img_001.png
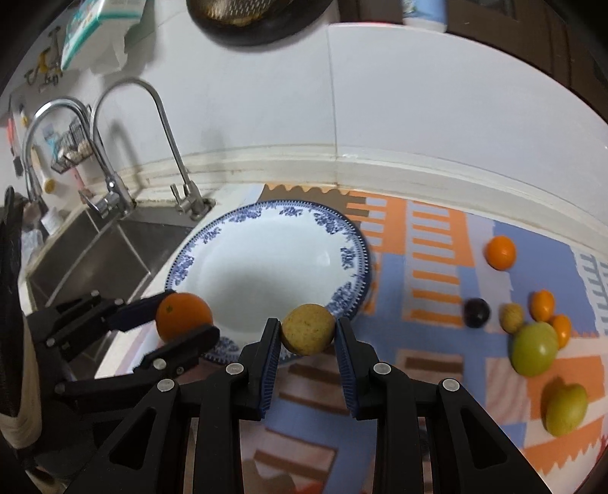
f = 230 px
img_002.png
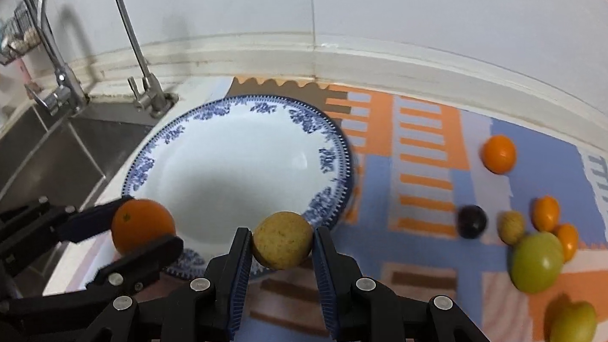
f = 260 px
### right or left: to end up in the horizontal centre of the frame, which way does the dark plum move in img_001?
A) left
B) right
A) left

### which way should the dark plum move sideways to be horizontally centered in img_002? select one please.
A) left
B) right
A) left

